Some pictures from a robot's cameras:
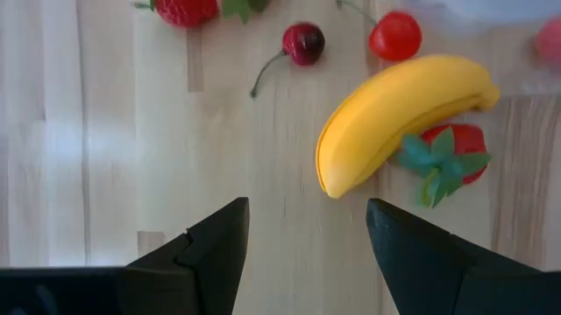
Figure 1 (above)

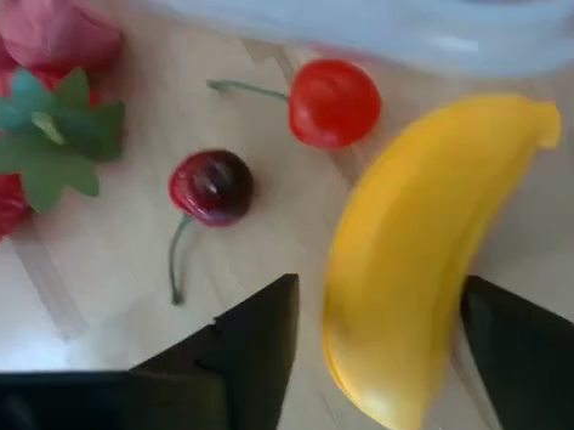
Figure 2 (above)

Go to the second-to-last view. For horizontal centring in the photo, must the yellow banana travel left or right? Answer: left
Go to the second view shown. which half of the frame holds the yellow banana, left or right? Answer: right
